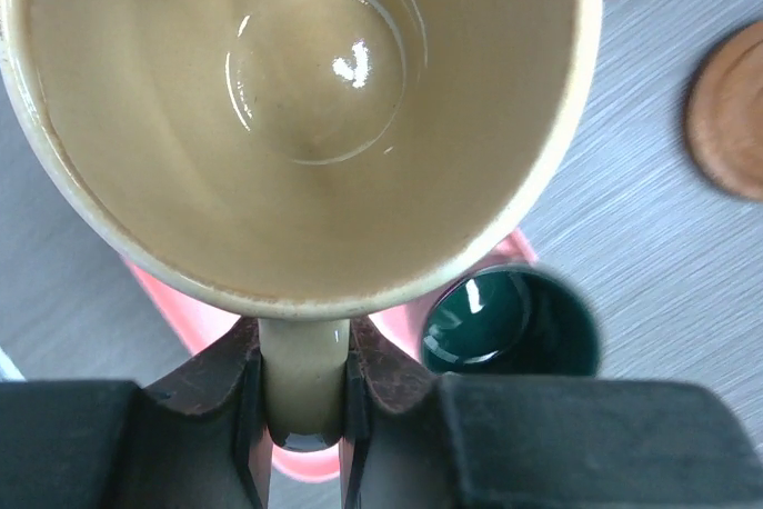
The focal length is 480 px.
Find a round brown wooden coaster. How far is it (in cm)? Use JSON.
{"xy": [735, 102], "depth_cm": 28.1}
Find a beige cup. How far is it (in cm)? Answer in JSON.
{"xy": [300, 130], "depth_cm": 13.8}
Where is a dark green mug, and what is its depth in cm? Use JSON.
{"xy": [510, 325], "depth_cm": 31.1}
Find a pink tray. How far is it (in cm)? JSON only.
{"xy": [199, 320], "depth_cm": 33.9}
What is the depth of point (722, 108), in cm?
28.1
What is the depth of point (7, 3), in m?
0.074
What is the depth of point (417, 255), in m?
0.083
